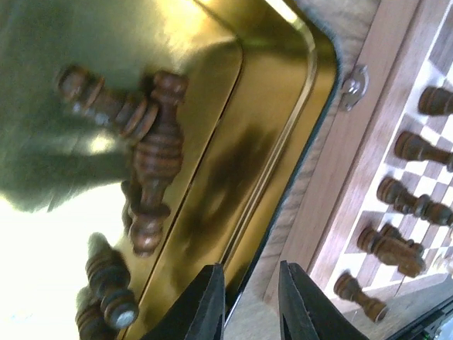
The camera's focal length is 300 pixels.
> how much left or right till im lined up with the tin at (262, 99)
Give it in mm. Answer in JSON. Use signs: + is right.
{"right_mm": 4}
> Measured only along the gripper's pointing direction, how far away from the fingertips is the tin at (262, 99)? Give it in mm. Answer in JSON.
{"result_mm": 43}
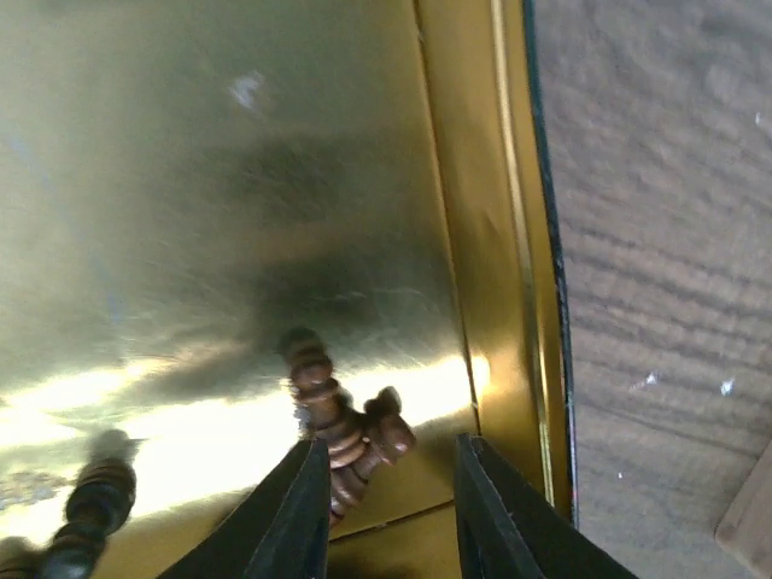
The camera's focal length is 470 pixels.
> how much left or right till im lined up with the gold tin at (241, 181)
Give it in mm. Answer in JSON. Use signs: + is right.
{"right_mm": -36}
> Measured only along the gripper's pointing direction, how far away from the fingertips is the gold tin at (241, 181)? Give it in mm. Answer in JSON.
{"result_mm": 42}
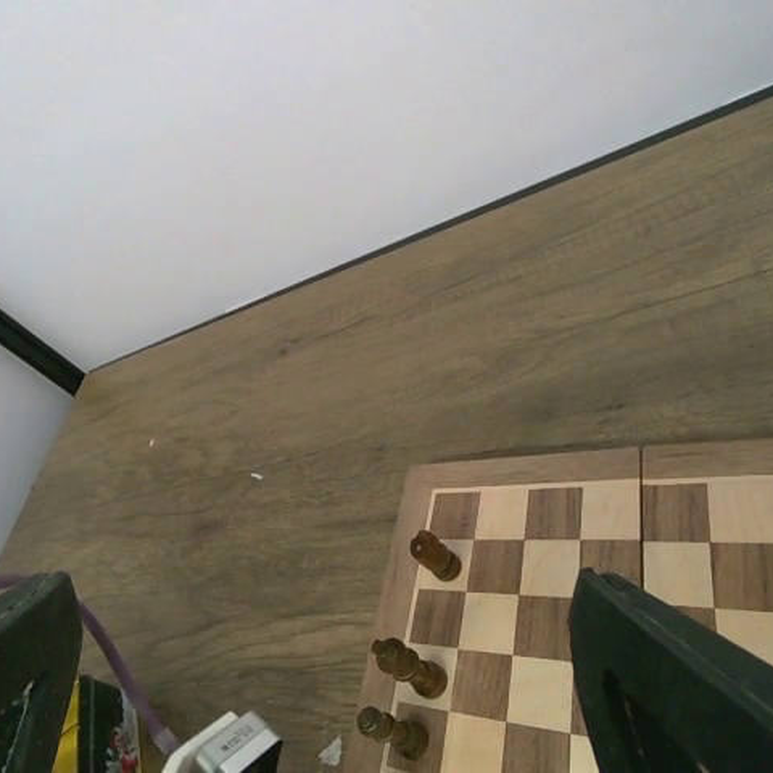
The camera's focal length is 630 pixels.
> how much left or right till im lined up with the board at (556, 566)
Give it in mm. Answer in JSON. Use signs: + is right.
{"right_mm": 123}
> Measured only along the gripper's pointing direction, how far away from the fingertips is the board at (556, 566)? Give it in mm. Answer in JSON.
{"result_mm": 185}
